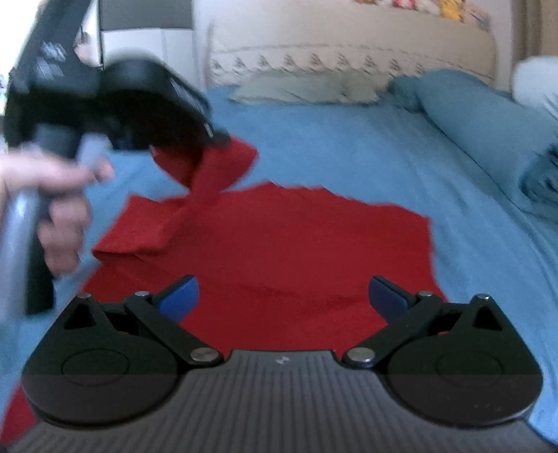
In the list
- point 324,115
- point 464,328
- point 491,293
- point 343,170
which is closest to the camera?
point 464,328

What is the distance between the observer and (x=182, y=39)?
1.340 meters

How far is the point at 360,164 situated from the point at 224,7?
61.81 inches

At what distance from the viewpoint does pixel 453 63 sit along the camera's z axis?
1.071 metres

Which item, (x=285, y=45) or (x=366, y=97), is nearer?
(x=366, y=97)

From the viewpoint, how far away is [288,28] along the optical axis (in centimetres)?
124.4

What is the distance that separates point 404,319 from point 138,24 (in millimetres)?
1564

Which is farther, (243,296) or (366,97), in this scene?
(366,97)

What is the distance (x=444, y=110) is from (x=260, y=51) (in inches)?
45.19

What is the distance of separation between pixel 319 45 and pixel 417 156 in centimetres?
111.4

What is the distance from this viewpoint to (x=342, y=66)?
50.04 inches

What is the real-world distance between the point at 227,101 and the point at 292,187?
89.2 centimetres

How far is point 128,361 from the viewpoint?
0.163 feet

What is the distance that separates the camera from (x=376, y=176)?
48.2 centimetres

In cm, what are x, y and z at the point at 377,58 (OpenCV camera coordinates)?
(55.0, -93.6, 119.9)

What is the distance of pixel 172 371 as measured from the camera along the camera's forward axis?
0.050 metres

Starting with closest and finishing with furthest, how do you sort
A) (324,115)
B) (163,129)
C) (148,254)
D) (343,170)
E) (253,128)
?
(163,129) → (148,254) → (343,170) → (253,128) → (324,115)

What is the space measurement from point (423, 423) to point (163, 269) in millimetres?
312

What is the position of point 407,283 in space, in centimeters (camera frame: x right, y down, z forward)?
(13.7, 6.2, 25.6)

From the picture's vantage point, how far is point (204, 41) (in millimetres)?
1486

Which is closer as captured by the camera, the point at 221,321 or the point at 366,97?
the point at 221,321

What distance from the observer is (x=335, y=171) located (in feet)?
1.660

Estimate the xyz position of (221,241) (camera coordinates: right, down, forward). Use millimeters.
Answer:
(-73, 19, 337)
